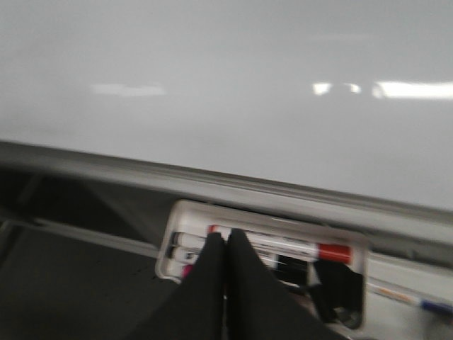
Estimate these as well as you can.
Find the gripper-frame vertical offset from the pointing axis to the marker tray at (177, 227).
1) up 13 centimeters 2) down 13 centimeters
2)
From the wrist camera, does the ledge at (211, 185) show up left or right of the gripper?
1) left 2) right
1)
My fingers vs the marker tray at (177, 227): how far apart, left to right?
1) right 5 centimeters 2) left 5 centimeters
2)
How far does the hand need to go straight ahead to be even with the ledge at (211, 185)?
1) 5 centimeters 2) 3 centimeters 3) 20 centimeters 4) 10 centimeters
4)
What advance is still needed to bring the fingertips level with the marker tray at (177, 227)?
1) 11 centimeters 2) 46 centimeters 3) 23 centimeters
3)
